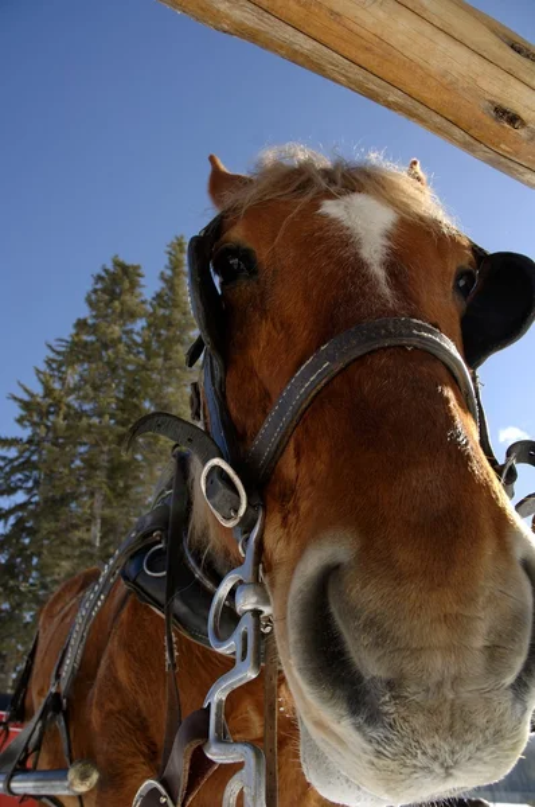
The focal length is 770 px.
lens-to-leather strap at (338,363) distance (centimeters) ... 52
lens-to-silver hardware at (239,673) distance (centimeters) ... 53
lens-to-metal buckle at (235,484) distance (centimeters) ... 56
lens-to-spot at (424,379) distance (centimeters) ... 51
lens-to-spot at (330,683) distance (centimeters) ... 45
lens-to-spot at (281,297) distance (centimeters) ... 59
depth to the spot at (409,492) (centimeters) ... 46
